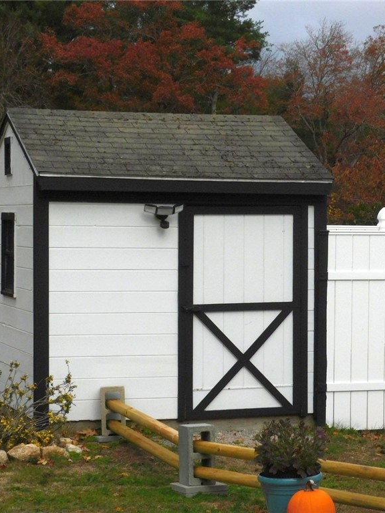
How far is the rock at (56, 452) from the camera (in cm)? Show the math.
Edges: (41, 454), (68, 453)
True size ≈ 20.6 cm
Size in pixels = √((68 − 41)² + (454 − 453)²) = 27 px
Focal length ≈ 1580 px
Depth = focal length × true size / size in pixels = 1580 × 20.6 / 27 = 1205.5 cm
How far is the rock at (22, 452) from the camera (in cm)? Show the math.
Edges: (7, 453), (41, 452)
True size ≈ 25.6 cm
Size in pixels = √((41 − 7)² + (453 − 452)²) = 34 px
Depth = focal length × true size / size in pixels = 1580 × 25.6 / 34 = 1189.6 cm
